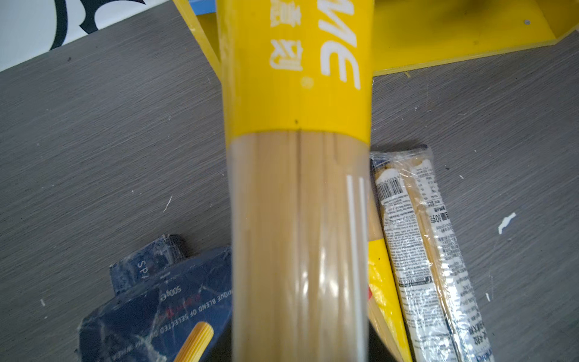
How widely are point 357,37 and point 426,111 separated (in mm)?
286

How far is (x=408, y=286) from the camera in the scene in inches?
8.92

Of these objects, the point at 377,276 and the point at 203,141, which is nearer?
the point at 377,276

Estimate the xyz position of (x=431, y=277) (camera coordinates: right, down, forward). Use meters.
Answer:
(0.148, 0.108, 0.224)

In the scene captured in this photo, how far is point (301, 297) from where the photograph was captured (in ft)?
0.165

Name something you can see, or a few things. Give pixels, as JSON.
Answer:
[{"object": "glossy bag", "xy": [298, 219]}]

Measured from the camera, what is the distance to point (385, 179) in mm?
253

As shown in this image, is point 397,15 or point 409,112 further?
point 397,15

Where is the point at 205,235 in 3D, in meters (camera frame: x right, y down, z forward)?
(-0.122, 0.078, 0.270)

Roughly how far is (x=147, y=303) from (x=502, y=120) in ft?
1.558

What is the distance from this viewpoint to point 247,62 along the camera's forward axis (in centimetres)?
6.1

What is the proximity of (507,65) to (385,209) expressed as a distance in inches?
11.77

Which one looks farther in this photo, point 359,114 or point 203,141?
point 203,141

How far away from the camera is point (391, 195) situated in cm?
24.8

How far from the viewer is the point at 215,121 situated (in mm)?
307

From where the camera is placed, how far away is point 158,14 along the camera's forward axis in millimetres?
361

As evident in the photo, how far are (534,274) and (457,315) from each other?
126mm

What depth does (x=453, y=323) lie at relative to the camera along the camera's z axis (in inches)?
8.35
